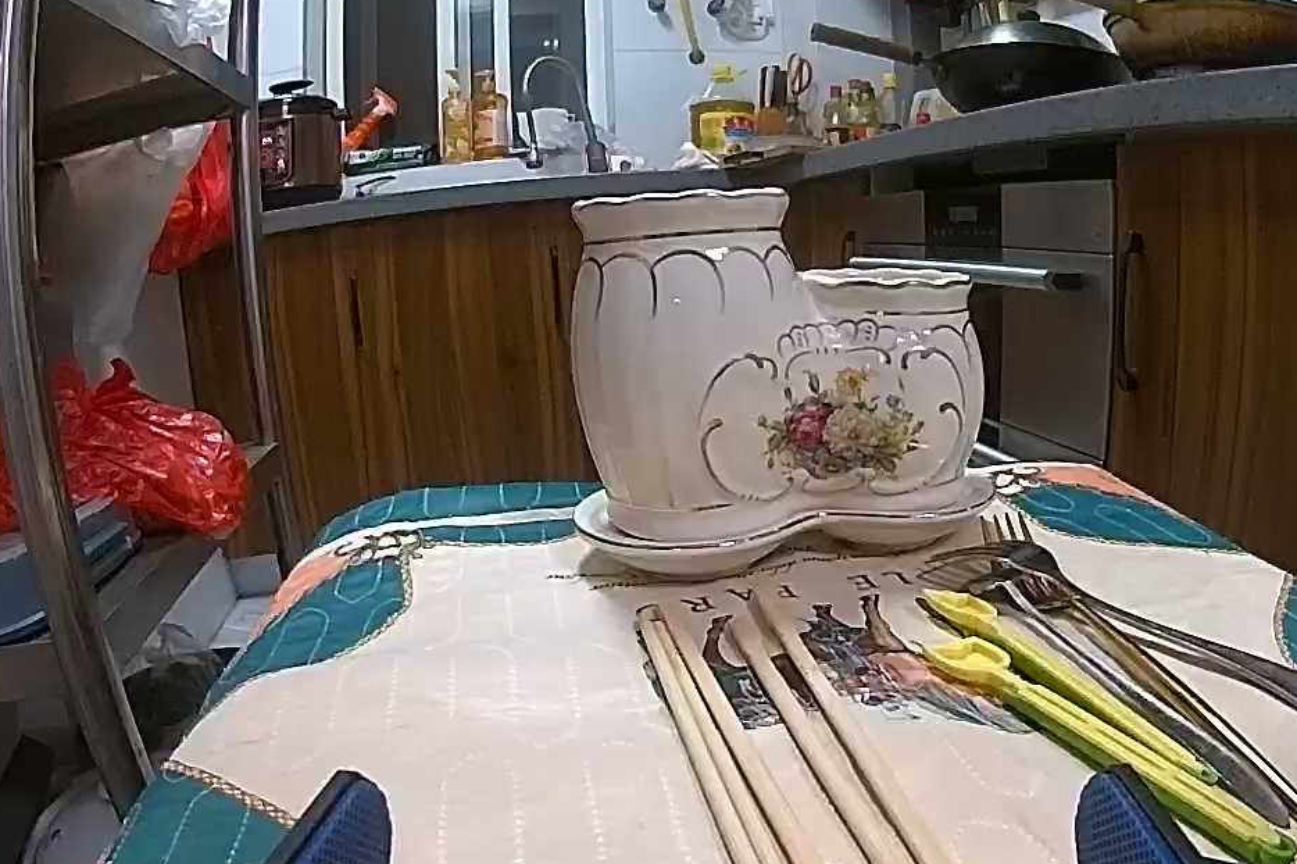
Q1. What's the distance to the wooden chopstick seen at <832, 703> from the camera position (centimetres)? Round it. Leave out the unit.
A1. 24

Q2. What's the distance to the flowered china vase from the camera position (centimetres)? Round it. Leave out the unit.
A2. 31

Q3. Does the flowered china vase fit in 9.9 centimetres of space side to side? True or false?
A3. false

